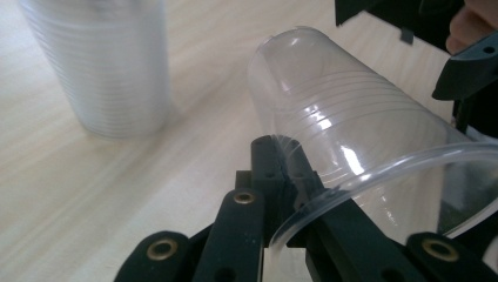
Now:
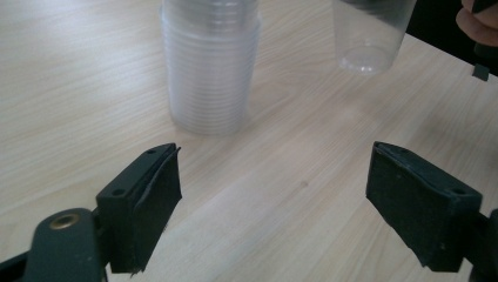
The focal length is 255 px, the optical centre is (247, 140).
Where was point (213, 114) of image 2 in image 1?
[127, 114]
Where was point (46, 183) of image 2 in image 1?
out of view
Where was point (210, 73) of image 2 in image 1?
[109, 68]
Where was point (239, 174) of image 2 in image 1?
[168, 178]
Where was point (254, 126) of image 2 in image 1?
[183, 119]
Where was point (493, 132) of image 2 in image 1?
[417, 97]
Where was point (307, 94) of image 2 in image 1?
[240, 75]
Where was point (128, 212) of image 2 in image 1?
on the gripper
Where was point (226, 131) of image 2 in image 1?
[149, 129]
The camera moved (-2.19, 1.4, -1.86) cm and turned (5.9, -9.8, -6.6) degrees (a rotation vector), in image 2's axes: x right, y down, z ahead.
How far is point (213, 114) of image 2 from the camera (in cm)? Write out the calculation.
Match in image 1: (127, 114)
Lens distortion: small
Without the rotation = (127, 114) rotated by (-5.9, 9.8, 6.6) degrees = (179, 131)
Disparity in x = 179 − 213 = -34 px
Pixels from centre = 179 − 247 = -68 px
Depth = (focal length × move right − pixels from centre × move ahead) / disparity = (255 × (-2.19) − (-68) × (-1.86)) / (-34) = (-558.45 − 126.48) / (-34) = -684.93 / (-34) = 20.1 cm
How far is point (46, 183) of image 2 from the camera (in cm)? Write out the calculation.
Match in image 1: out of view, so can't triangulate
Depth ≈ 17.4 cm
